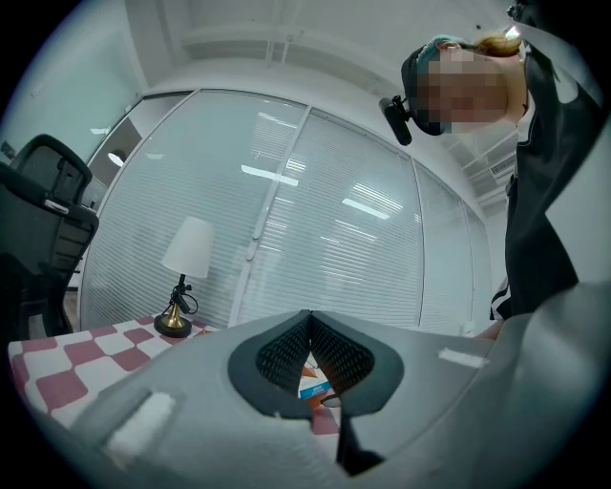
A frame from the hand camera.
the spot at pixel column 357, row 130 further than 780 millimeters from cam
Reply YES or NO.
YES.
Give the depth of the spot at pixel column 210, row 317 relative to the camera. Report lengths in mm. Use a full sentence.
Seen from the camera, the spot at pixel column 210, row 317 lies at a depth of 522 millimeters.
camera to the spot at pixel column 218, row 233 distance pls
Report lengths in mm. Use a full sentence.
Relative to the camera, the spot at pixel column 218, row 233 sits at a depth of 602 millimeters.
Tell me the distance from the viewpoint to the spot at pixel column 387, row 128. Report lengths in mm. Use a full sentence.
Measured from the camera, the spot at pixel column 387, row 128 is 1146 millimeters away.
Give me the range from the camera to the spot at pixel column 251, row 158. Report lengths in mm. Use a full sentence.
Looking through the camera, the spot at pixel column 251, row 158 is about 717 millimeters away.
